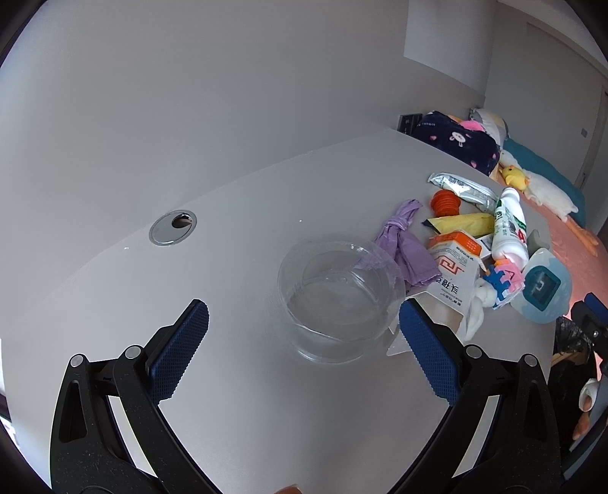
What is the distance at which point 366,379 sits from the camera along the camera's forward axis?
0.487 ft

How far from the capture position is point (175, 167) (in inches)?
9.70

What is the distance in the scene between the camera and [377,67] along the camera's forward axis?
38.2 centimetres

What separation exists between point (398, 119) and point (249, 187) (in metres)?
0.51

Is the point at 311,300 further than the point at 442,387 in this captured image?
Yes

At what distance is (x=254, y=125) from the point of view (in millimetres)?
294

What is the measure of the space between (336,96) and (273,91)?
14.4 cm

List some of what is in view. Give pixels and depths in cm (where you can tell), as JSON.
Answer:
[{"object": "yellow wrapper", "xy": [464, 222], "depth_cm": 24.5}, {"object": "purple bag", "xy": [403, 243], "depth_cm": 20.7}, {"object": "grey table", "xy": [235, 398], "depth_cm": 13.4}, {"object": "white bottle", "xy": [509, 227]}, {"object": "clear plastic bowl", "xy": [338, 300]}, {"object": "silver packet", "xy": [462, 187], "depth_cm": 31.8}]

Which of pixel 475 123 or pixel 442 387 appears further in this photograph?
pixel 475 123

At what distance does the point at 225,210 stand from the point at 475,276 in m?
0.28

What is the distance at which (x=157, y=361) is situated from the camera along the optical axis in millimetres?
60

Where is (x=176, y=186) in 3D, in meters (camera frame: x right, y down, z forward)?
(-0.164, -0.071, 0.262)

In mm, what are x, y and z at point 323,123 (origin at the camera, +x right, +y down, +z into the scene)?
(34, -215, 386)

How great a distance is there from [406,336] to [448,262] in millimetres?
110

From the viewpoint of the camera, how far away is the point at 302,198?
30.1cm

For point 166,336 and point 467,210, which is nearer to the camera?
point 166,336

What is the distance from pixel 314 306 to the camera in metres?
0.19

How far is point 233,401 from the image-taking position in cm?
13.2
